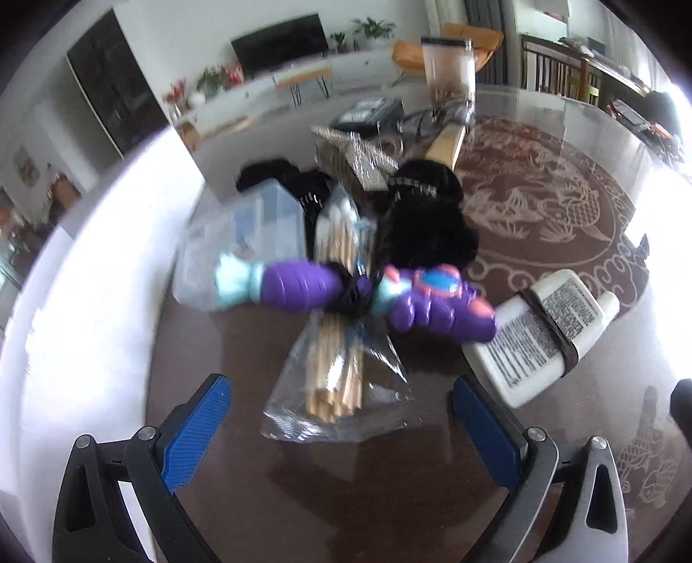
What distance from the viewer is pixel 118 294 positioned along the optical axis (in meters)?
0.147

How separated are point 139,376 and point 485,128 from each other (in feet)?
1.404

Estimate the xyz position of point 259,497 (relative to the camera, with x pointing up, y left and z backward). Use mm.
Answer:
(-97, 39, -100)

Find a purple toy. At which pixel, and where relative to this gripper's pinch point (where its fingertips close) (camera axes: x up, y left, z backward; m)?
(306, 286), offset (0.040, 0.012, 0.029)

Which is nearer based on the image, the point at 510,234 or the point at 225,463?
the point at 225,463

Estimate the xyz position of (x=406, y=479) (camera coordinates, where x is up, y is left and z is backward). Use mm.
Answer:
(-78, -29, -94)

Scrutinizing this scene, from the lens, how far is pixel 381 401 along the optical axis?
116mm

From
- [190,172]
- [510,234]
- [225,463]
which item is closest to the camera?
[225,463]

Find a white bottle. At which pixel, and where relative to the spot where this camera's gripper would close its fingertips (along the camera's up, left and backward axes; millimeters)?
(541, 334), offset (20, -89, 39)

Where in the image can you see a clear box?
(264,225)

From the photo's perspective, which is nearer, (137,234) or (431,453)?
(431,453)

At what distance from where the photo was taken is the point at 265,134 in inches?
13.50

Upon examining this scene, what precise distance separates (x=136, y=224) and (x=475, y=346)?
25.9 centimetres

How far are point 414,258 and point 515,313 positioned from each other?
0.186 feet

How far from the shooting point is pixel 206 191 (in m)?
0.280

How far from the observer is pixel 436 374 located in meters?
0.117

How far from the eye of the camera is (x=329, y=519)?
0.294 feet

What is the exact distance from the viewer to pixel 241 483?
0.105 meters

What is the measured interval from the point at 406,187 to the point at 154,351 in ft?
0.690

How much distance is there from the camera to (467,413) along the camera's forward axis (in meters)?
0.091
